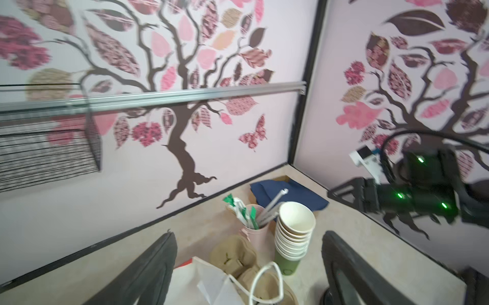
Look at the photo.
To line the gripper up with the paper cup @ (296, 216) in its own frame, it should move 13.1 centimeters right and 26.9 centimeters down.
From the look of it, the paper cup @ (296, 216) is 44.8 centimeters from the camera.
